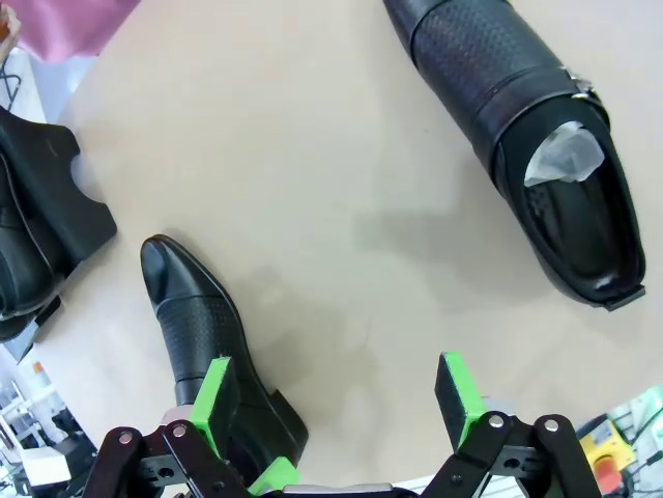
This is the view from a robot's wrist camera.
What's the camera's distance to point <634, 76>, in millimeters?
Roughly 191mm

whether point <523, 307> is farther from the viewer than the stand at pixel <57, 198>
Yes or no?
No

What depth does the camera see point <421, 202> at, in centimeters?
Roughly 27.7cm

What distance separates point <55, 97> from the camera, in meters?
Roughly 1.610m

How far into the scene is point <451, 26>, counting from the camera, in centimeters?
Roughly 18.6cm

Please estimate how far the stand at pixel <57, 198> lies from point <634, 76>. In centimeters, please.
Roughly 54.7cm

